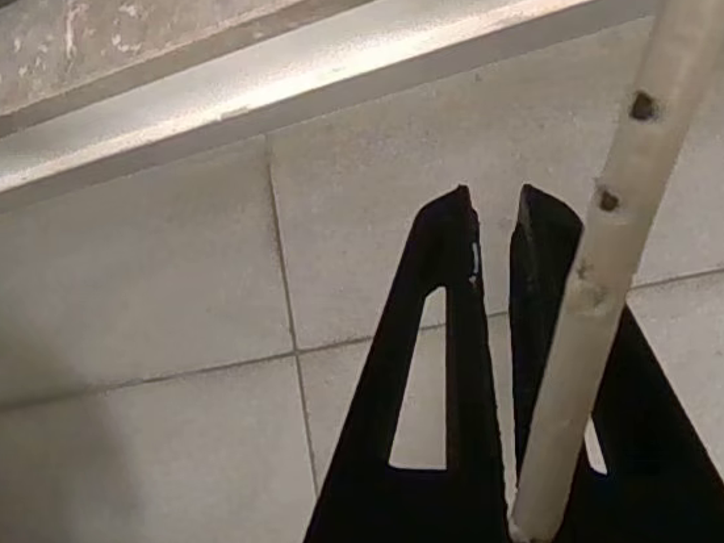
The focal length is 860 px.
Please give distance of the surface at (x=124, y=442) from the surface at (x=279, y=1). 63.0 cm
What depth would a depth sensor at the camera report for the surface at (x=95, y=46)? 69.8 cm
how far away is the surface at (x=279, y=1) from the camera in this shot 62.0 cm
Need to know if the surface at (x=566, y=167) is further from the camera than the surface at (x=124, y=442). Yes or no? no
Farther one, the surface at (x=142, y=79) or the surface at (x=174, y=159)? the surface at (x=174, y=159)
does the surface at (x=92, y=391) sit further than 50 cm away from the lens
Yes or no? yes
